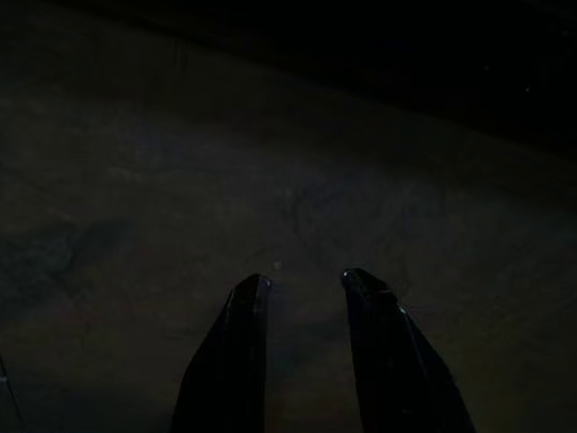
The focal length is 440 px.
Question: If I'm looking through this camera, how far away is the point at (160, 143) in mm?
Answer: 236

Question: If I'm looking through this camera, how far away is the point at (405, 252) in mm?
Answer: 324

Question: If I'm looking through this camera, how far away is the point at (169, 93) in mm?
Answer: 213

Question: If I'm looking through this camera, how far away is the point at (7, 268) in mm?
Answer: 301

Question: If I'm looking through this camera, how far away is the point at (99, 187) in mm?
Answer: 256

